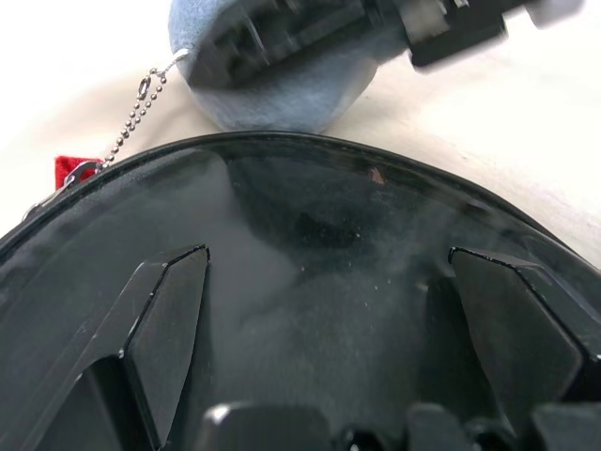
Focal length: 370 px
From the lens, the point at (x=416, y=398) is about 8 centimeters away.
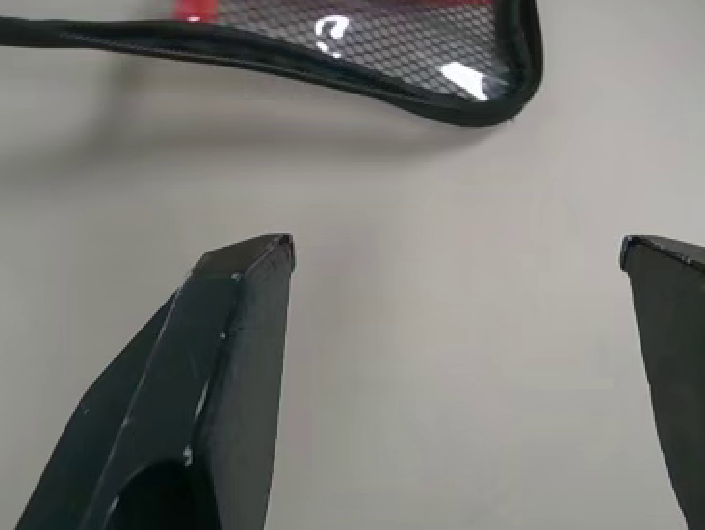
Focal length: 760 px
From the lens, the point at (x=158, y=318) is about 7 centimeters away.
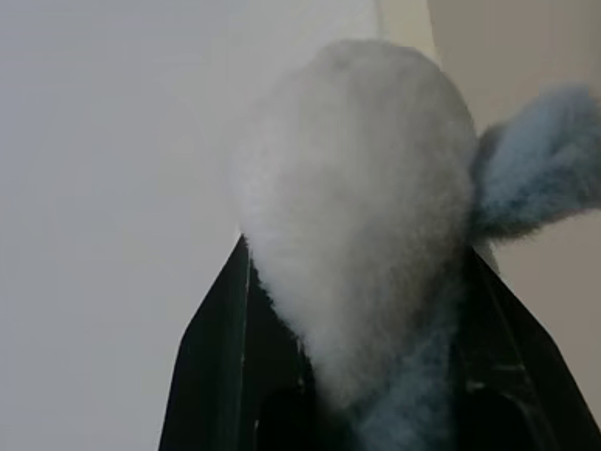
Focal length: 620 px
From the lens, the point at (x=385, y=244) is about 6 centimeters away.
